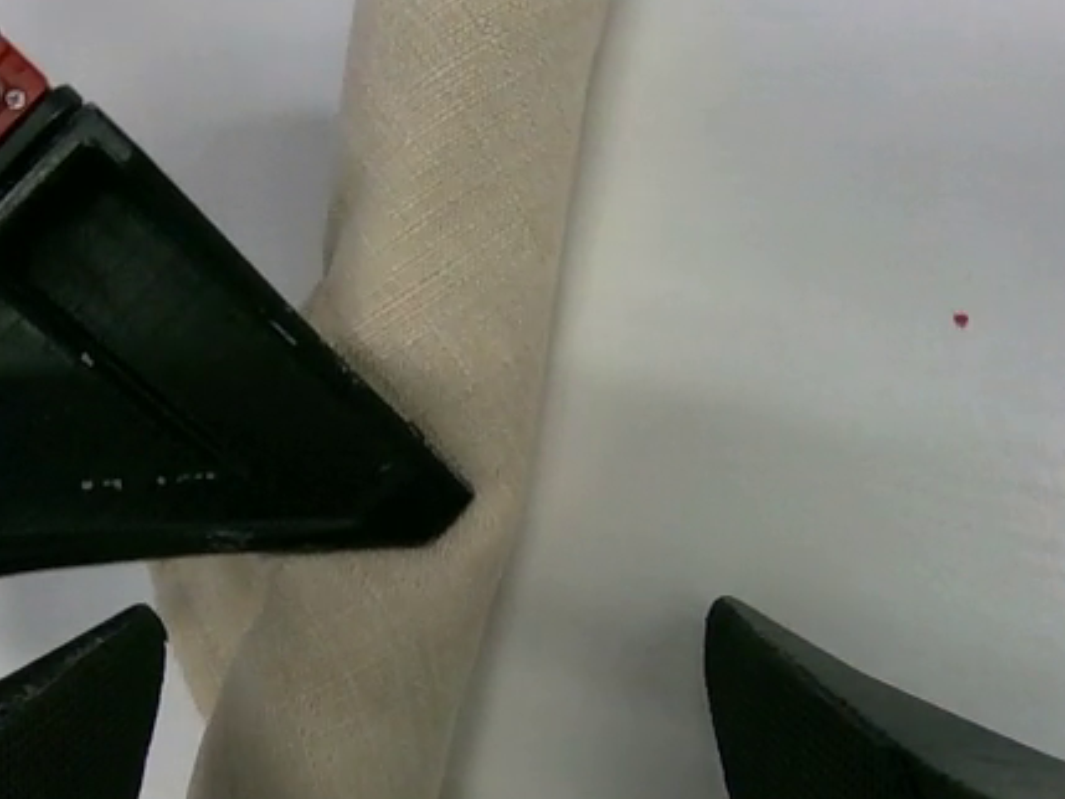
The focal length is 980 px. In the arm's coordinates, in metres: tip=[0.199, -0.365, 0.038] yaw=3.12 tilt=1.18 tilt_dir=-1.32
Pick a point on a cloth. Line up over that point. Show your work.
Cloth: pixel (326, 661)
Spot straight below the gripper: (499, 634)
Gap right in the image ≈ -0.020 m
Gap up in the image ≈ -0.004 m
Image right, in the arm's axes = (cos(yaw), sin(yaw)) = (cos(3.12), sin(3.12)) = (-1.000, 0.022)
Image up, in the arm's axes = (-sin(yaw), cos(yaw)) = (-0.022, -1.000)
Move = gap right × image right + gap up × image up = -0.020 × (-1.000, 0.022) + (-0.004) × (-0.022, -1.000) = (0.020, 0.004) m
Goal = tip + move = (0.199, -0.365) + (0.020, 0.004) = (0.219, -0.361) m
Distance to move = √(0.020² + 0.004²) = 0.02040 m
Lined up before moving (within 0.02 m)? 0.02040 ≥ 0.02, so no
